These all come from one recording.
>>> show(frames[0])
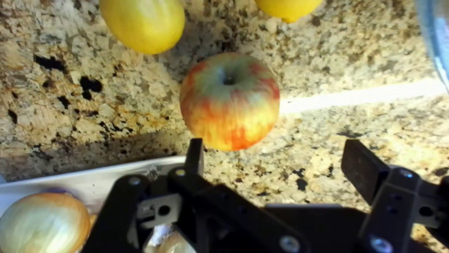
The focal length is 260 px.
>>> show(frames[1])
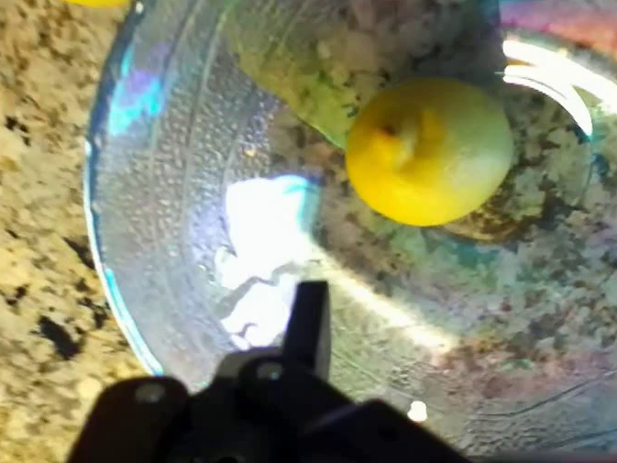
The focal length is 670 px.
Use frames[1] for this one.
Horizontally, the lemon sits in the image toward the right.
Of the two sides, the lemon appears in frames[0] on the left.
